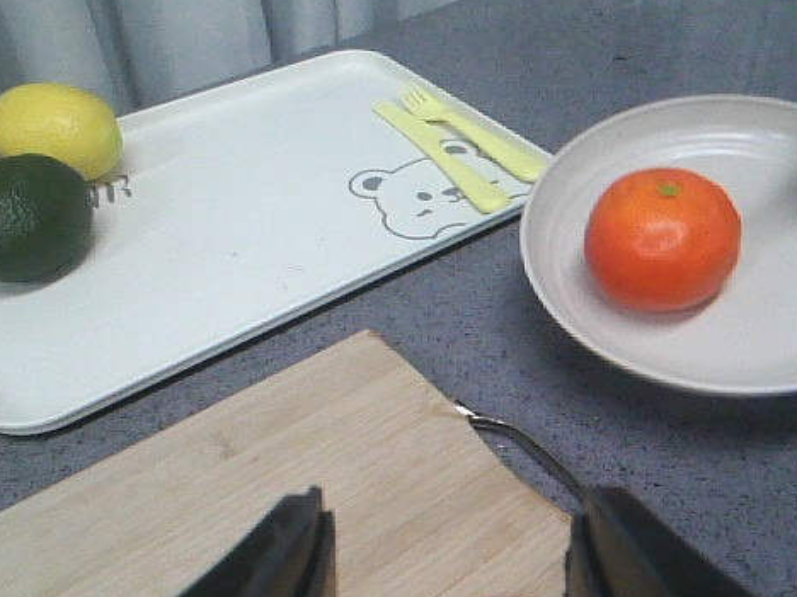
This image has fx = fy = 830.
For my depth test, please say which of the tray at 247,218 and the orange at 661,238 is the farther object. I think the tray.
Does a 10 centimeters opening suffice to grasp the orange at 661,238 across its width? Answer yes or no. Yes.
